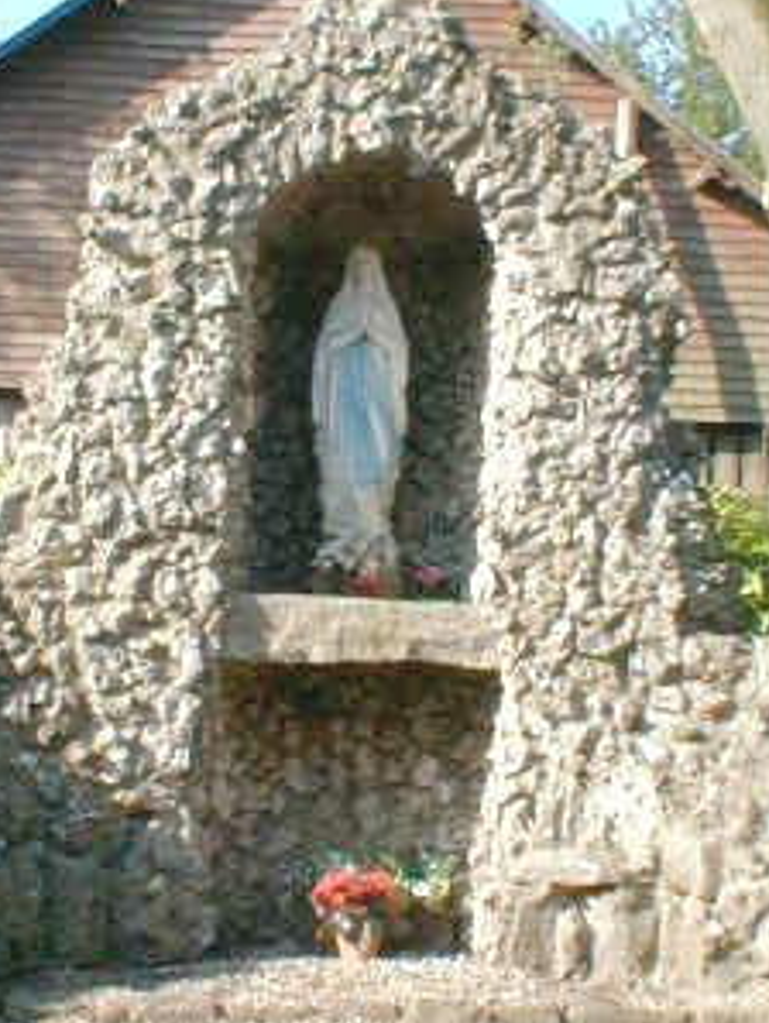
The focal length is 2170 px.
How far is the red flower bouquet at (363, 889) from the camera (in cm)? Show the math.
Endpoints: (310, 900), (404, 889)
True span ≈ 33.2 cm
Span in pixels = sqrt((404 - 310)^2 + (900 - 889)^2) = 95 px
Depth = focal length * true span / span in pixels = 2170 * 33.2 / 95 = 758.4 cm
